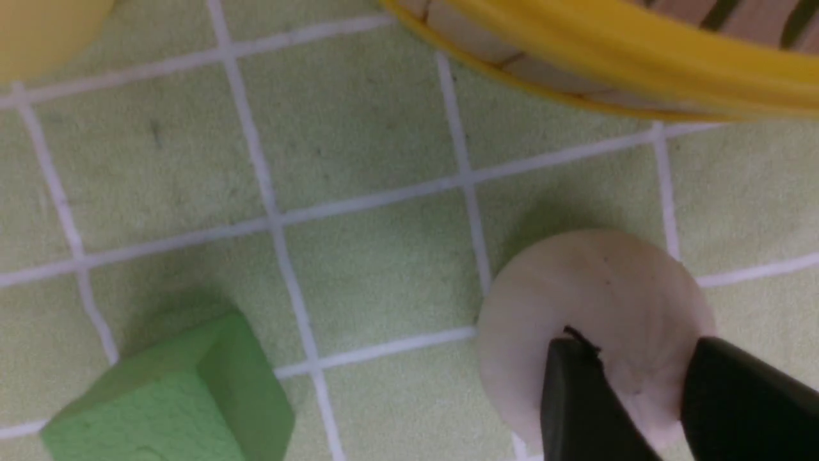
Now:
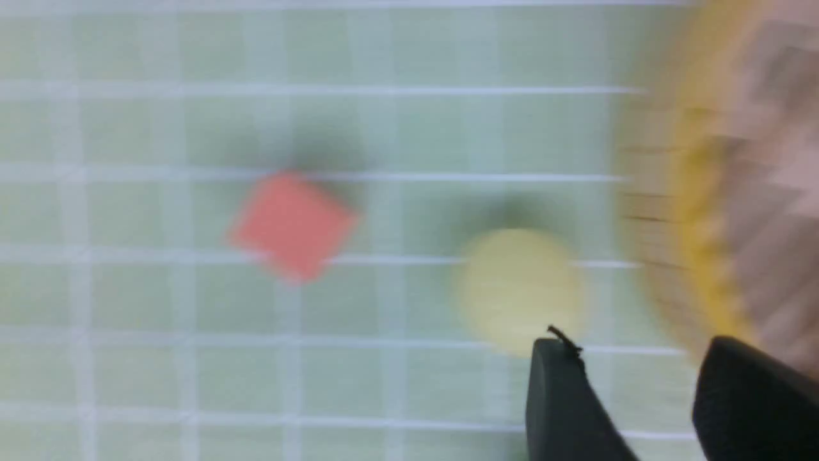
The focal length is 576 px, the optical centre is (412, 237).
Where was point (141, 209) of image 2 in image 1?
out of view
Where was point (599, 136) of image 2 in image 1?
out of view
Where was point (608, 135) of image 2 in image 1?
out of view
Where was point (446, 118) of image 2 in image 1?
out of view
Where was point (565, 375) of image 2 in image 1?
on the gripper
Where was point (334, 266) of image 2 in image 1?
out of view
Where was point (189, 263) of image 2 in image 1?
out of view
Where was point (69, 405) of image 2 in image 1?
out of view
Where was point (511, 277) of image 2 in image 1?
out of view
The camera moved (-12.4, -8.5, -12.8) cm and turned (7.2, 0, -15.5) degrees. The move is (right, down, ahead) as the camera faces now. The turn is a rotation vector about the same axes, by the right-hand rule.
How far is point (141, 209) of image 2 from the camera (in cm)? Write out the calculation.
Match in image 1: out of view, so can't triangulate
Depth ≈ 26.1 cm
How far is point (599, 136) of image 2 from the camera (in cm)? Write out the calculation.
Match in image 1: out of view, so can't triangulate
Depth ≈ 25.7 cm
